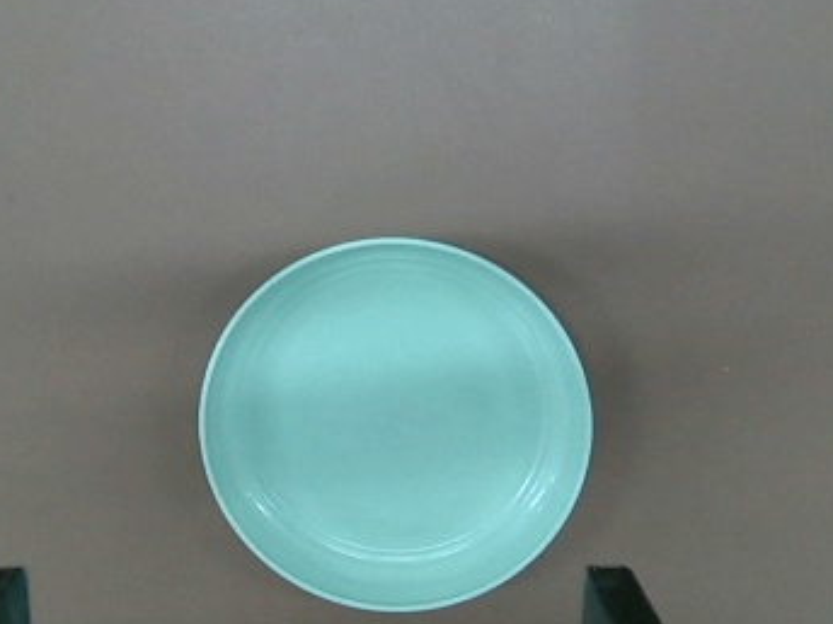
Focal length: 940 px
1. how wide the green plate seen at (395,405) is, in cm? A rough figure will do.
19 centimeters
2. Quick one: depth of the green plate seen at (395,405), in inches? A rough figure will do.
19 inches
